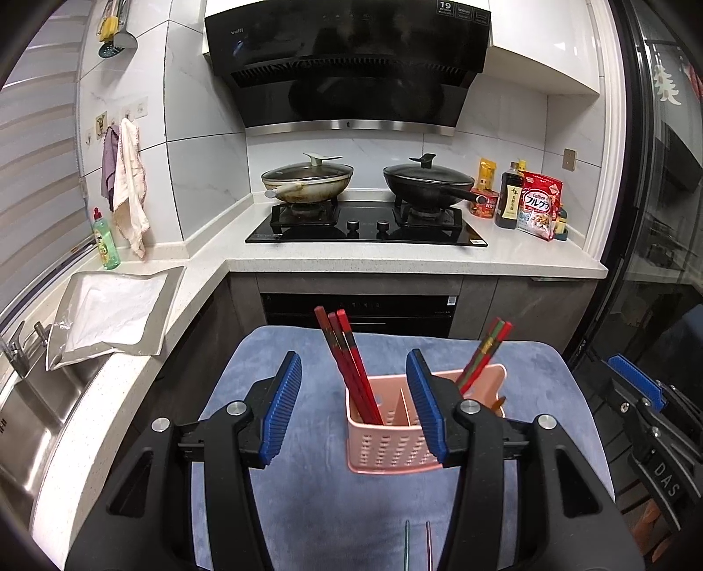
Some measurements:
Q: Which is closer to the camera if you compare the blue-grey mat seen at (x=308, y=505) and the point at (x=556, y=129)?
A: blue-grey mat seen at (x=308, y=505)
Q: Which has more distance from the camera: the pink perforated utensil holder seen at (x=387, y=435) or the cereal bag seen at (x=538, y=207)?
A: cereal bag
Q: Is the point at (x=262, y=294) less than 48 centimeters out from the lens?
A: No
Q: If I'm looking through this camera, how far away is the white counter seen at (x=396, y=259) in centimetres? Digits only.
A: 69.8
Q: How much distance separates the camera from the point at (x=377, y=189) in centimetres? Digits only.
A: 116.7
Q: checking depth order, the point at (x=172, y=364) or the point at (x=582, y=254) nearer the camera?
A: point at (x=172, y=364)
